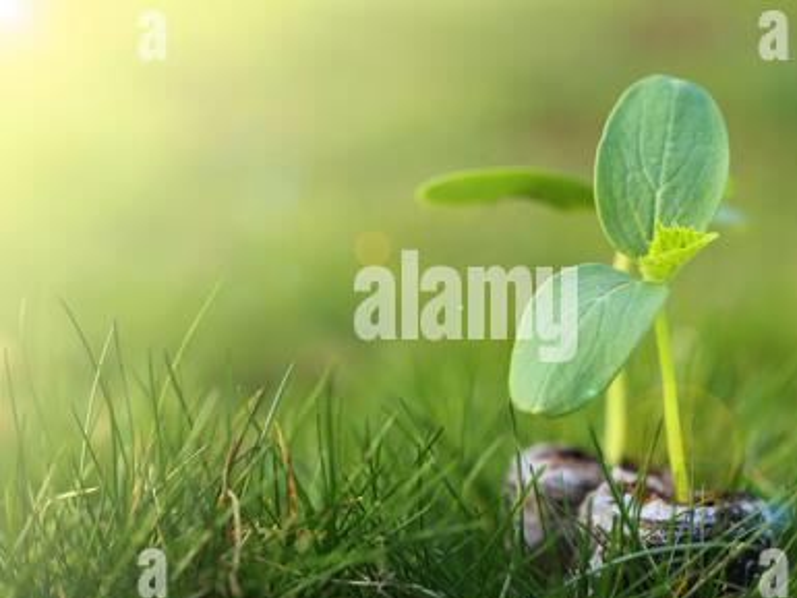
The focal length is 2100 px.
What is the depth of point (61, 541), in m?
0.386
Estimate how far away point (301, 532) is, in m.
0.393
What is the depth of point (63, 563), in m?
0.383
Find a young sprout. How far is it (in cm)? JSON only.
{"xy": [642, 238], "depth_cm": 39.8}
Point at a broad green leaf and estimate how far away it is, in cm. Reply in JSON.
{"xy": [659, 162], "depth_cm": 39.9}
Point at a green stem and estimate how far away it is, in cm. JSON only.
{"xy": [615, 402], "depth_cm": 44.6}
